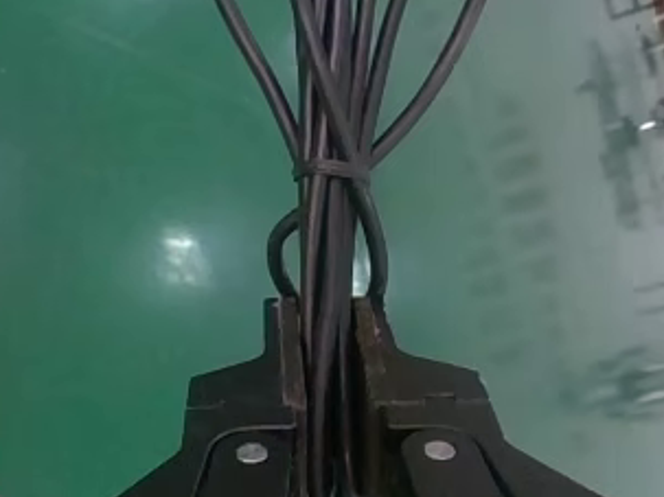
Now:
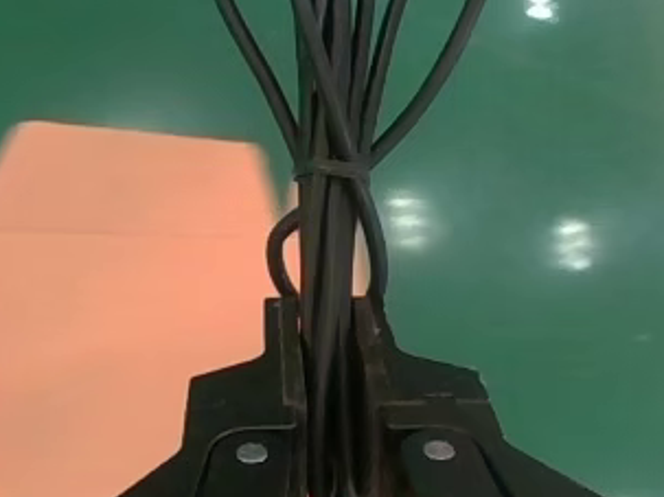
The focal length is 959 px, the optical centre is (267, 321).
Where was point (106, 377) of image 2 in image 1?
out of view
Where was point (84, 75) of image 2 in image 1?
out of view
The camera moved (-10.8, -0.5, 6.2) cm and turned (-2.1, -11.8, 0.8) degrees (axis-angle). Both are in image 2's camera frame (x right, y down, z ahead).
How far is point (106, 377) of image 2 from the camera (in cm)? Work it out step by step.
In image 1: out of view, so can't triangulate
Depth ≈ 41.3 cm
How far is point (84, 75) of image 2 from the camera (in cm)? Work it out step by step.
In image 1: out of view, so can't triangulate
Depth ≈ 52.1 cm
